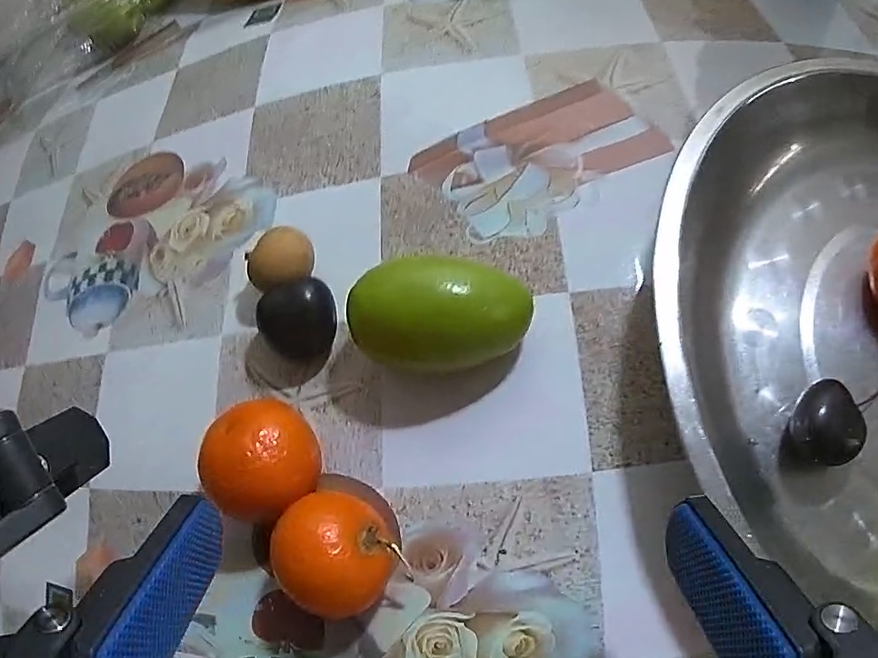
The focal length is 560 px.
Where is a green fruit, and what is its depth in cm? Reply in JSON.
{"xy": [414, 313], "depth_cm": 16.4}
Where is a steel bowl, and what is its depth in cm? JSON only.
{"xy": [793, 173], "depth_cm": 18.2}
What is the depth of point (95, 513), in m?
0.196
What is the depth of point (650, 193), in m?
0.196
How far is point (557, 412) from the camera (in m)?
0.176
